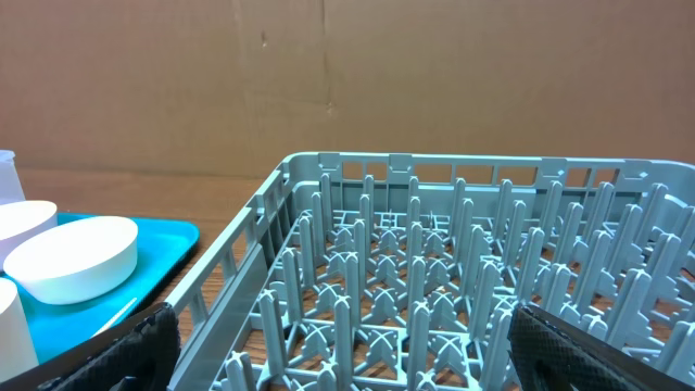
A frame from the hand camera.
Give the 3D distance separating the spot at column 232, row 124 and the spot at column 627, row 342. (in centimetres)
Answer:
A string stretched from the spot at column 232, row 124 to the spot at column 627, row 342 would measure 62 cm.
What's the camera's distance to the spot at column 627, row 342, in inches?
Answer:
The spot at column 627, row 342 sits 12 in from the camera.
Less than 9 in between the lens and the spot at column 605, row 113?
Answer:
No
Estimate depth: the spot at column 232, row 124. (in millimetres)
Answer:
The z-distance from the camera to the spot at column 232, row 124 is 645 mm.
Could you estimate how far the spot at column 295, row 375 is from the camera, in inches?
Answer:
Relative to the camera, the spot at column 295, row 375 sits at a depth of 11 in.
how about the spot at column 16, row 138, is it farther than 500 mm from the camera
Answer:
Yes
